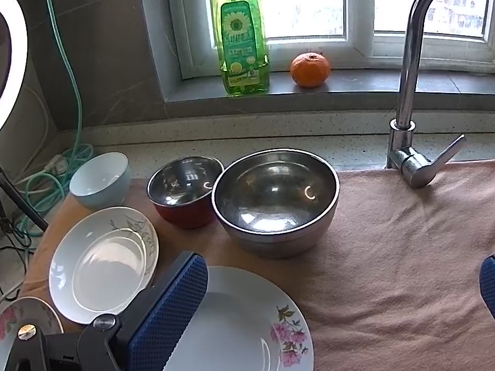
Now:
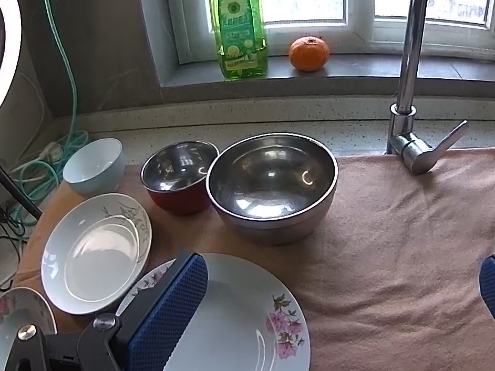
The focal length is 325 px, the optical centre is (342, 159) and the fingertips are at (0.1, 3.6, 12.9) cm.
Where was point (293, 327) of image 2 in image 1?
[297, 336]
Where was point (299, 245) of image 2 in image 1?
[302, 257]
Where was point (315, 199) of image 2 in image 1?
[317, 214]
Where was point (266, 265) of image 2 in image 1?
[270, 277]
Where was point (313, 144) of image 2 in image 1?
[315, 160]
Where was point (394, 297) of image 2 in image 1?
[394, 307]
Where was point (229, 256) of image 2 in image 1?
[234, 268]
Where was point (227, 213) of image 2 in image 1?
[232, 226]
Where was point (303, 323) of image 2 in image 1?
[307, 333]
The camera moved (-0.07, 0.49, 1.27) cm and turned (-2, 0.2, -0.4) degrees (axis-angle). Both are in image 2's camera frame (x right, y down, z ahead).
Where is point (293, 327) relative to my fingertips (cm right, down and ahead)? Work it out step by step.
Same point in image 1: (297, 336)
Lens distortion: too large to triangulate
Estimated depth ≈ 25.8 cm
Right of the camera ≈ -4.3 cm
Down from the camera ≈ 14.9 cm
From the fingertips = (right, down, depth) − fingertips = (-4.3, 14.9, 25.8) − (0.1, 3.6, 12.9) = (-4.4, 11.3, 12.9) cm
If I closed now, would that point be between the fingertips? no
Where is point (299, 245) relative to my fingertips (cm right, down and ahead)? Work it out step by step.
Same point in image 1: (302, 257)
Lens distortion: small
With the camera's turn undone = (302, 257) rotated by (2, -0.2, 0.4) degrees = (301, 245)
Disparity in x = 301 − 299 = 2 px, too small to triangulate
Estimated depth ≈ 35.4 cm
Right of the camera ≈ -4.8 cm
Down from the camera ≈ 9.6 cm
From the fingertips = (right, down, depth) − fingertips = (-4.8, 9.6, 35.4) − (0.1, 3.6, 12.9) = (-4.9, 6.0, 22.5) cm
If I closed now, would that point be between the fingertips? no
